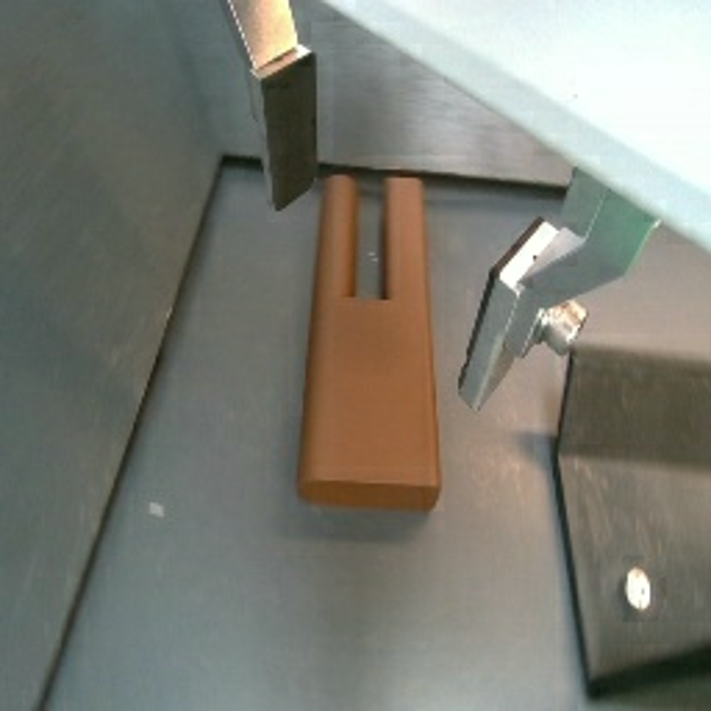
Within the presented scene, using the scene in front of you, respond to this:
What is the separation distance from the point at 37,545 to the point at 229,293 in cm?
13.2

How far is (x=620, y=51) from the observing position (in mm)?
61

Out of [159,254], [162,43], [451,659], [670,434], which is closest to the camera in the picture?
[451,659]

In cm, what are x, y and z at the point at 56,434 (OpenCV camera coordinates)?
(-12.3, 2.4, 18.3)

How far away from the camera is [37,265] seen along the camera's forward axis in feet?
0.627

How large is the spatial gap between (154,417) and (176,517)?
0.143 ft

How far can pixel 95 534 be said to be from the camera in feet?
0.610

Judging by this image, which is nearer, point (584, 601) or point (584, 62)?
point (584, 62)

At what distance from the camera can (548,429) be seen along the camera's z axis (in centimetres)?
22.0

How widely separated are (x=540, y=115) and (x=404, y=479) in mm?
133

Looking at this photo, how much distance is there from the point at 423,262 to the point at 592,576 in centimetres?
13.6

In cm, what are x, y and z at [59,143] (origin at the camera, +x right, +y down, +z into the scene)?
(-14.1, -7.9, 21.0)

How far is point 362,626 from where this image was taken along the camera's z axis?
0.180m

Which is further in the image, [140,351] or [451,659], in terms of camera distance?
[140,351]

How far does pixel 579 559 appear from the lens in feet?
0.610

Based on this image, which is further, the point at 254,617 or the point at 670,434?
the point at 670,434

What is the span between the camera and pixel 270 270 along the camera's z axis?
0.264 m

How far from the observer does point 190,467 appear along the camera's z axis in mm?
208

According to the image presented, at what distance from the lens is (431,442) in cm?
19.0

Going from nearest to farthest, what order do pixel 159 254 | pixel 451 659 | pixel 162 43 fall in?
pixel 451 659 < pixel 159 254 < pixel 162 43

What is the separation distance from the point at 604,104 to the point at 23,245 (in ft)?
0.719

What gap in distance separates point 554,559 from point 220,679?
14.7 centimetres

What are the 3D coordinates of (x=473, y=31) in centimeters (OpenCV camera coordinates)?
(2.1, -4.0, 7.1)
